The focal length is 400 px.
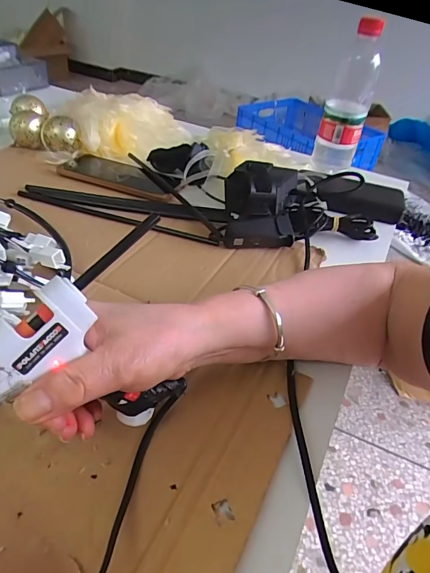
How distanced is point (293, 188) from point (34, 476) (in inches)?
16.95

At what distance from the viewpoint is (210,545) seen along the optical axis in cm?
22.7

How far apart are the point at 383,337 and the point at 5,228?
404 millimetres

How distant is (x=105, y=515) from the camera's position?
0.235 metres

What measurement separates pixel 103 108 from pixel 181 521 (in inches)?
23.83

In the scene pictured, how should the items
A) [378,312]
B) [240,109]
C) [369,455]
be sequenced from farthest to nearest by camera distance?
1. [240,109]
2. [369,455]
3. [378,312]

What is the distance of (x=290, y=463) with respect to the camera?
272 mm

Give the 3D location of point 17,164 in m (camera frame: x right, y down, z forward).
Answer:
(-0.288, -0.178, 0.578)

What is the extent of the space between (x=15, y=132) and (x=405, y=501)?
1215mm

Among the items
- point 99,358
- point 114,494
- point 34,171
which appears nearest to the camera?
point 99,358

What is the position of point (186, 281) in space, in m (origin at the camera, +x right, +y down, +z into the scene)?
(-0.030, -0.005, 0.411)

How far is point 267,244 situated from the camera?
459mm

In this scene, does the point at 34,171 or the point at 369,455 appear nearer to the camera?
the point at 34,171

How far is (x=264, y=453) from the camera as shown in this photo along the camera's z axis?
27.6 centimetres

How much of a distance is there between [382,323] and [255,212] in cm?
20.0

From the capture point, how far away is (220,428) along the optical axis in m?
0.287

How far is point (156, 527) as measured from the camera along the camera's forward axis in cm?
23.4

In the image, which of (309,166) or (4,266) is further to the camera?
(309,166)

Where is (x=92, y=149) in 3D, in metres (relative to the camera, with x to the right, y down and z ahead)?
(-0.192, -0.214, 0.620)

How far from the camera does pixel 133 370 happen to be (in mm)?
212

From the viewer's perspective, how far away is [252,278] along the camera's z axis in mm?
432

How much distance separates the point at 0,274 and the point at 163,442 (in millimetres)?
198
